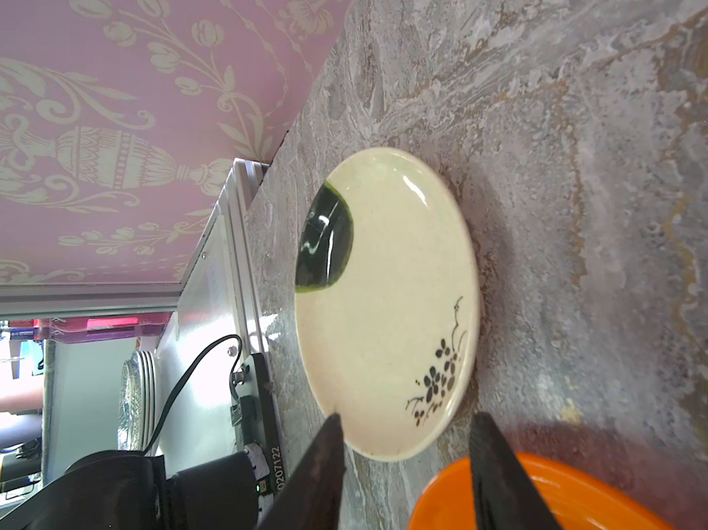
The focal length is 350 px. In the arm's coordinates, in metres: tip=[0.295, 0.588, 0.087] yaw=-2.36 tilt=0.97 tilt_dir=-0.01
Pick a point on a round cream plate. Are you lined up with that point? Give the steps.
Round cream plate: at (387, 274)
Where the gripper would land if it went straight down: (519, 387)
Error right in the image ≈ -0.081 m
Error up in the image ≈ 0.046 m
Image right, in the arm's axes = (cos(yaw), sin(yaw)) = (cos(-2.36), sin(-2.36)) = (-0.710, -0.704)
Image up, in the arm's axes = (-sin(yaw), cos(yaw)) = (0.704, -0.710)
Move = error right × image right + error up × image up = -0.081 × (-0.710, -0.704) + 0.046 × (0.704, -0.710) = (0.090, 0.024) m
Goal = tip + move = (0.295, 0.588) + (0.090, 0.024) = (0.385, 0.612) m
Length of the move = √(0.090² + 0.024²) = 0.093 m
Lined up (within 0.02 m)? 0.093 ≥ 0.02, so no
